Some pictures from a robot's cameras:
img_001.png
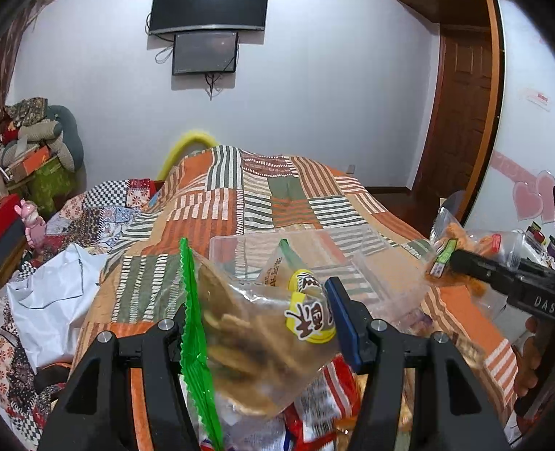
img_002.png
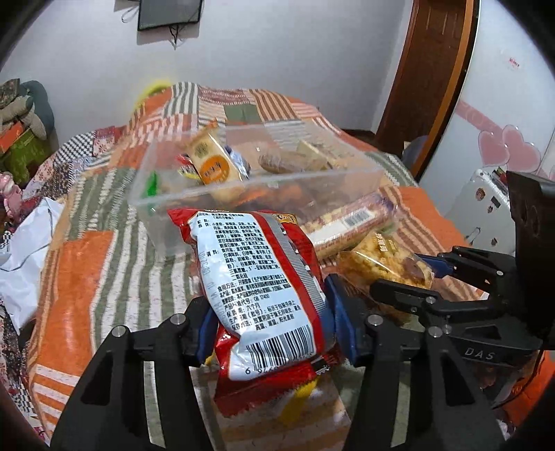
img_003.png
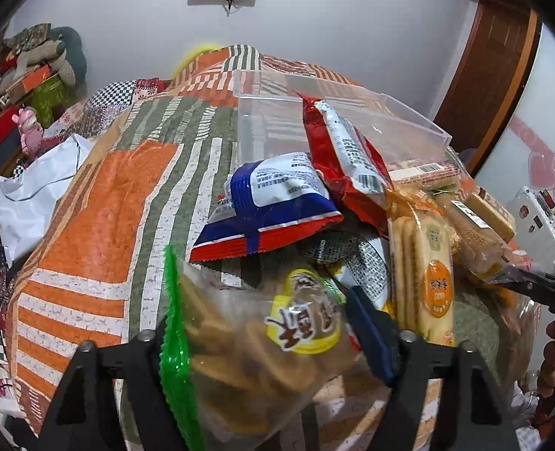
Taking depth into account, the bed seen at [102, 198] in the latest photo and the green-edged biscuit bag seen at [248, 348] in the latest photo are twenty centimetres apart.
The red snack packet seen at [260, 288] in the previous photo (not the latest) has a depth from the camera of nine centimetres.
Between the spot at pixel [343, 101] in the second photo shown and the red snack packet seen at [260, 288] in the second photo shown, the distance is two hundred twelve centimetres.
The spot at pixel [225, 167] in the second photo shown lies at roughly nineteen centimetres from the camera.
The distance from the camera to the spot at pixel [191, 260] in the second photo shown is nineteen centimetres.
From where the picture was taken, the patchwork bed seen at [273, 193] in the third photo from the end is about sixty-four centimetres away.
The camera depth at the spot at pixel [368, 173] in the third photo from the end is one hundred ninety-four centimetres.
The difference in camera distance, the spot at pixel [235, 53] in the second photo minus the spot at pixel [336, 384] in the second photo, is ninety-eight centimetres.
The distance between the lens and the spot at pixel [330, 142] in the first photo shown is one hundred sixty-five centimetres.
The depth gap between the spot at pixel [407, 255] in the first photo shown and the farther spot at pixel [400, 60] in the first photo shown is ninety-four centimetres.
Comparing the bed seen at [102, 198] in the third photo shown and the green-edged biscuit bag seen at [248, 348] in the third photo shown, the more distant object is the bed.
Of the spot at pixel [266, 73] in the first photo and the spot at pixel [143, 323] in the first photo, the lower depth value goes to the spot at pixel [143, 323] in the first photo.
